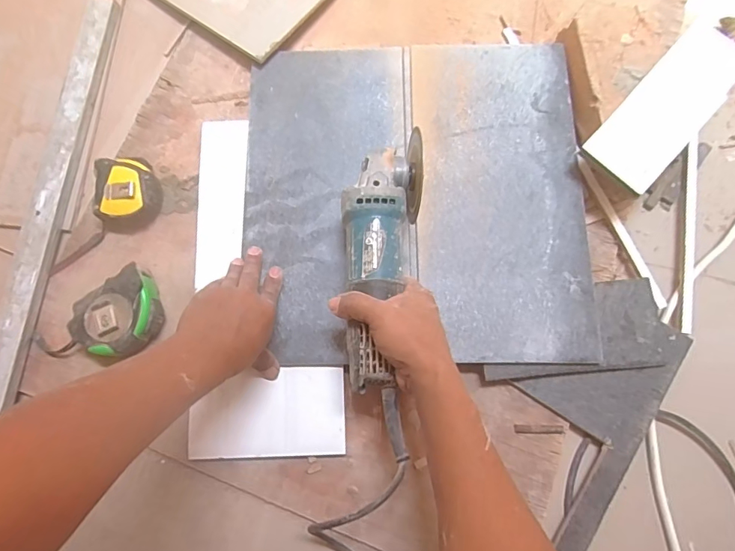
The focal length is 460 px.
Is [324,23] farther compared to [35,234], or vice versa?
[324,23]

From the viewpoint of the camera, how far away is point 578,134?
1.794ft

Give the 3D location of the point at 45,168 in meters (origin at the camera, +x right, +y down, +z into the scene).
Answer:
(-0.377, -0.125, 0.530)

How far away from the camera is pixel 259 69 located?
1.885ft

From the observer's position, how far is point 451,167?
0.540 meters

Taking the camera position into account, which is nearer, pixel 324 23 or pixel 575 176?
pixel 575 176

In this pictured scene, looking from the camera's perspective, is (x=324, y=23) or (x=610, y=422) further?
(x=324, y=23)

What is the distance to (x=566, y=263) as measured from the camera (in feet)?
1.694

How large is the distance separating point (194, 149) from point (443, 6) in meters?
0.381

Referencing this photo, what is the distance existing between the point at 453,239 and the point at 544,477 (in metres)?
0.273

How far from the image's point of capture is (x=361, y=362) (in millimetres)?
424

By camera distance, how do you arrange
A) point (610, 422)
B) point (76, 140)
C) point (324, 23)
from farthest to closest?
point (324, 23), point (76, 140), point (610, 422)

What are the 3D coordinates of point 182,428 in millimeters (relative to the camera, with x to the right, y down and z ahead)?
(-205, 170, 504)

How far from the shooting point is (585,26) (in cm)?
54.7

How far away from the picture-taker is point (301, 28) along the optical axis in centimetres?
59.7

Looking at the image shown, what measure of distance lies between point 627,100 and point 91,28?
0.655 meters

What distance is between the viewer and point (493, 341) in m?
0.497

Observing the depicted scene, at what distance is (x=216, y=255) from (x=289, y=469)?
0.819 feet

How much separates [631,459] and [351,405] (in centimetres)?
30.3

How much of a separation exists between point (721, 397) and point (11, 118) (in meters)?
0.916

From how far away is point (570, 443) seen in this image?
51.7 cm

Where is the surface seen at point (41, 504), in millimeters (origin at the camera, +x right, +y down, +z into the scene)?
(-155, 109, 215)

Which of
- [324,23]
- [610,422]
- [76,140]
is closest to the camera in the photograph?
[610,422]
